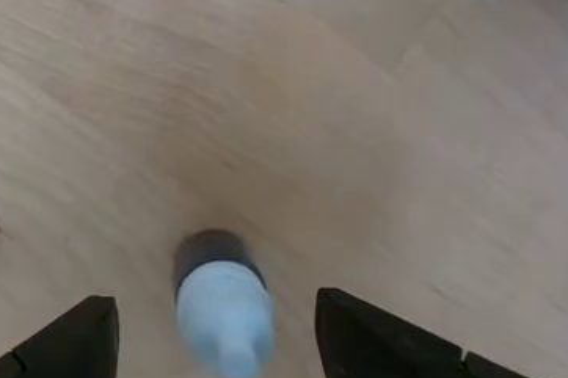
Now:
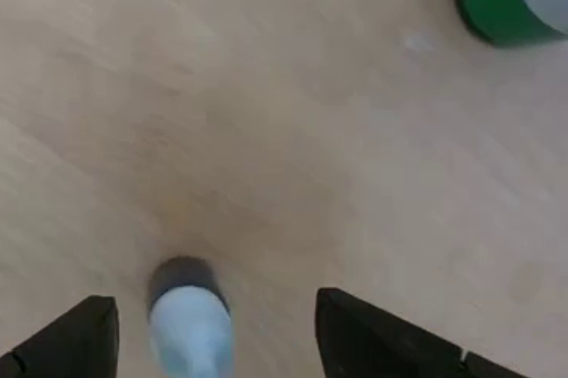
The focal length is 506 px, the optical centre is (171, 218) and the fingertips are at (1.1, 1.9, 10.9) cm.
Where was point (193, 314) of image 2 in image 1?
[225, 292]
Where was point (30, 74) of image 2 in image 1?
[45, 23]
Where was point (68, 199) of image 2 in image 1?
[86, 164]
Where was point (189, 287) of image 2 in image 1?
[220, 263]
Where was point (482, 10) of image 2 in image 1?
out of view
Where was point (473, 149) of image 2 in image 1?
[546, 112]
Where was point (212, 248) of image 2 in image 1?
[245, 220]
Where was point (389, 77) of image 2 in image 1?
[455, 29]
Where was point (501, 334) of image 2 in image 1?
[567, 322]
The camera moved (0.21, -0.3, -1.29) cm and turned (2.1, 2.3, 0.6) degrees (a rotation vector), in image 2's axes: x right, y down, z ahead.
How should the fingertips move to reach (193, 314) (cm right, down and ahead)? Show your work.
Same point in image 1: (225, 292)
Lens distortion: small
Without the rotation = (225, 292) rotated by (-2.1, -2.3, -0.6) degrees = (206, 310)
Disparity in x = 206 − 193 = 13 px
Pixels from centre = 206 − 171 = 35 px
Depth = (focal length × move right − pixels from centre × move ahead) ÷ disparity = (506 × 0.21 − 35 × (-1.29)) ÷ 13 = (106.26 − (-45.15)) ÷ 13 = 151.41 ÷ 13 = 11.6 cm
Right of the camera = (x − centre x) × depth ÷ focal length = (193 − 171) × 11.6 ÷ 506 = 0.5 cm
Down from the camera = (y − centre y) × depth ÷ focal length = (314 − 218) × 11.6 ÷ 506 = 2.2 cm
Offset = (right, down, depth) − fingertips = (0.5, 2.2, 11.6) − (1.1, 1.9, 10.9) = (-0.6, 0.3, 0.7) cm
Between the fingers? maybe
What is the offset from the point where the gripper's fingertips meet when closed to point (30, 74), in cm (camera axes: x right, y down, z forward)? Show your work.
Same point in image 1: (45, 23)
Lens distortion: small
Without the rotation = (45, 23) rotated by (-2.1, -2.3, -0.6) degrees = (23, 43)
Disparity in y = 43 − 74 = -31 px
Pixels from centre = 43 − 218 = -175 px
Depth = (focal length × move down − pixels from centre × move ahead) ÷ disparity = (506 × (-0.3) − (-175) × (-1.29)) ÷ (-31) = (-151.8 − 225.75) ÷ (-31) = -377.55 ÷ (-31) = 12.2 cm
Right of the camera = (x − centre x) × depth ÷ focal length = (30 − 171) × 12.2 ÷ 506 = -3.4 cm
Down from the camera = (y − centre y) × depth ÷ focal length = (74 − 218) × 12.2 ÷ 506 = -3.5 cm
Offset = (right, down, depth) − fingertips = (-3.4, -3.5, 12.2) − (1.1, 1.9, 10.9) = (-4.5, -5.4, 1.3) cm
Between the fingers? no
